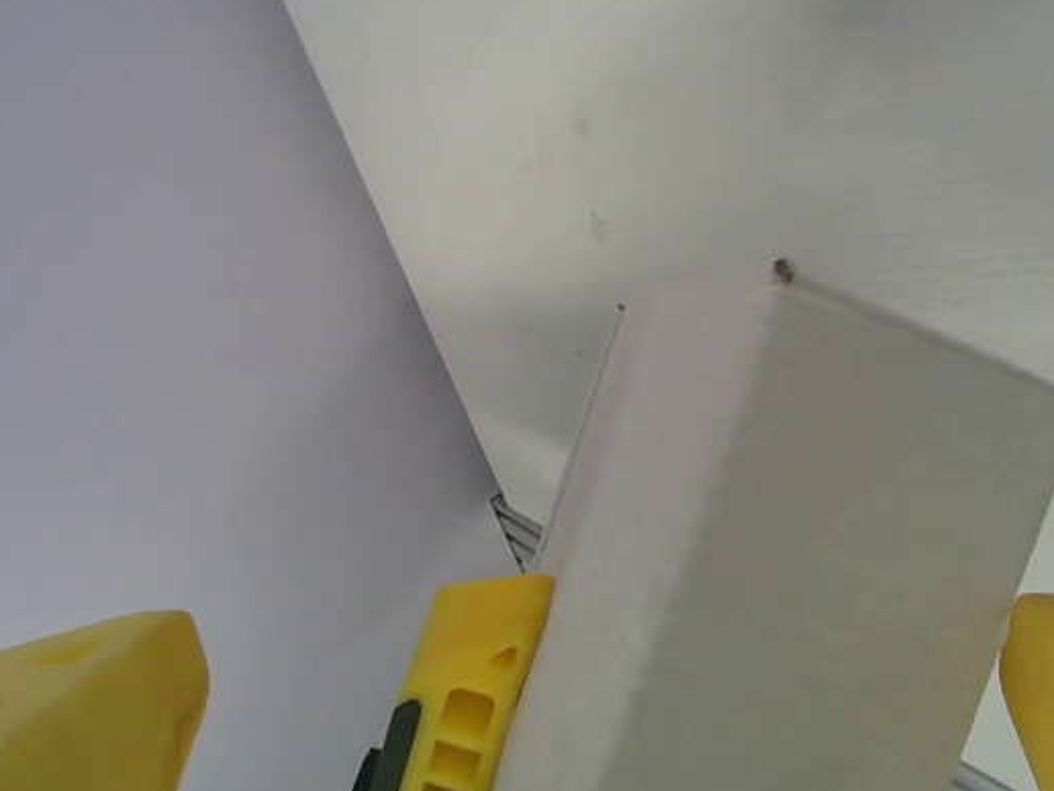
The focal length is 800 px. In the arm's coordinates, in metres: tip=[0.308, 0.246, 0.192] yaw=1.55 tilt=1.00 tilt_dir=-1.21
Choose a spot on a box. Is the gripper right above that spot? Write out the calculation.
Box: pixel (809, 556)
Spot straight below the gripper: right of the picture
Error right in the picture ~ 0.012 m, after correcting for the viewing angle (in raw pixels, the point is left of the landing spot)
Error up in the picture ~ 0.014 m
Picture right, in the arm's axes = (cos(yaw), sin(yaw)) = (cos(1.55), sin(1.55)) = (0.021, 1.000)
Picture up, in the arm's axes = (-sin(yaw), cos(yaw)) = (-1.000, 0.021)
Move = error right * picture right + error up * picture up = 0.012 * (0.021, 1.000) + 0.014 * (-1.000, 0.021) = (-0.014, 0.012) m
Target = tip + move = (0.308, 0.246) + (-0.014, 0.012) = (0.294, 0.258) m
Length of the move = sqrt((-0.014)**2 + 0.012**2) = 0.018 m
Lined up (within 0.02 m)? 0.018 < 0.02, so yes
